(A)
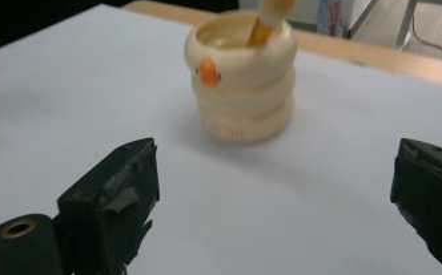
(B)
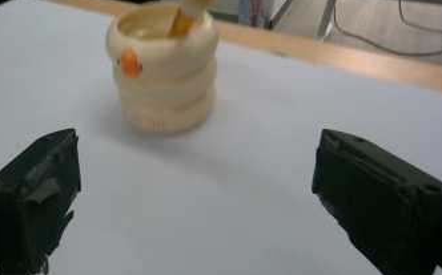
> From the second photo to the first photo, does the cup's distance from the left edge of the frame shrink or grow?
Grow
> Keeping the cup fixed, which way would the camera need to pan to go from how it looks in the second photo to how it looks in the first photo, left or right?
Left
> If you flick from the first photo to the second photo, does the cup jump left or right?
Left
